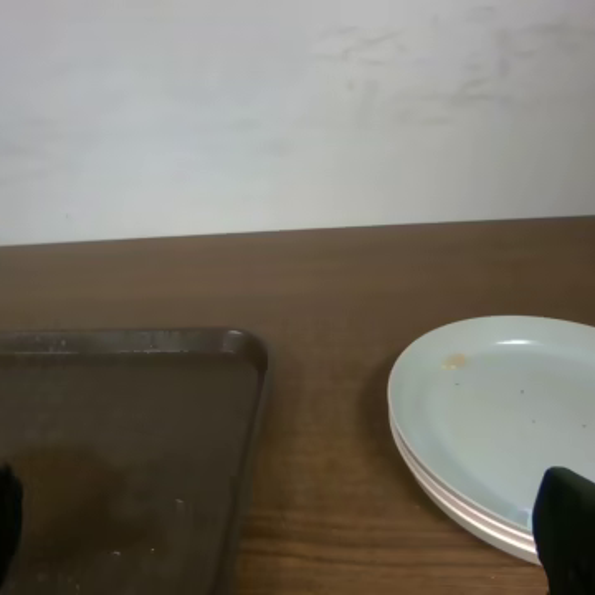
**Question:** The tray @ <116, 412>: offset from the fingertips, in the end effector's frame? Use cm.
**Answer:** 11.2 cm left, then 16.0 cm down, then 23.5 cm forward

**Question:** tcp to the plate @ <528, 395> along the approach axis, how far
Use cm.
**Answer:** 21.1 cm

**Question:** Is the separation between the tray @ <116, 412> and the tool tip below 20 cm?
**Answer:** Nope

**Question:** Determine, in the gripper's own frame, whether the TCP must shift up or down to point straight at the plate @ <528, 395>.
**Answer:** Down

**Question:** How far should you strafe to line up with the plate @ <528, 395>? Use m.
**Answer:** 0.159 m right

